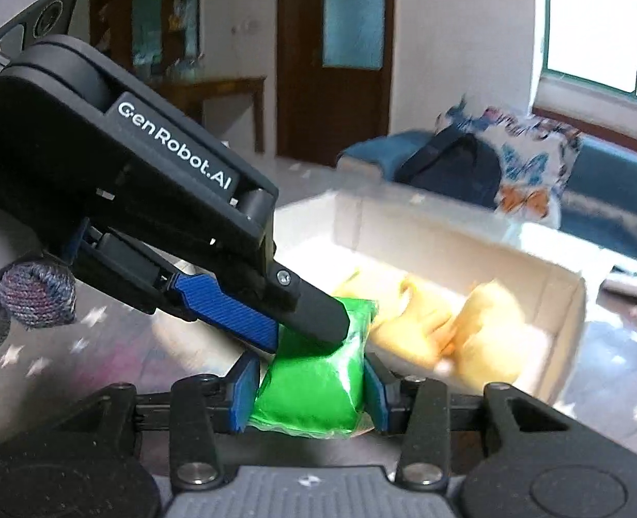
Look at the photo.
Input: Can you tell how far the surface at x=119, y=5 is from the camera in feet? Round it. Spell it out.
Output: ten feet
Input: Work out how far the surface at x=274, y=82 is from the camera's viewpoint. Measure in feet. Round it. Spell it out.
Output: eight feet
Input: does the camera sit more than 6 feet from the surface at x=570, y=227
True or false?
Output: false
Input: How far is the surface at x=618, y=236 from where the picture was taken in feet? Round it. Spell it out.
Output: four feet
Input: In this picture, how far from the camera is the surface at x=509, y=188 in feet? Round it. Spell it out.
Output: five feet
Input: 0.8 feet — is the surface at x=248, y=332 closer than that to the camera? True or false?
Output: true
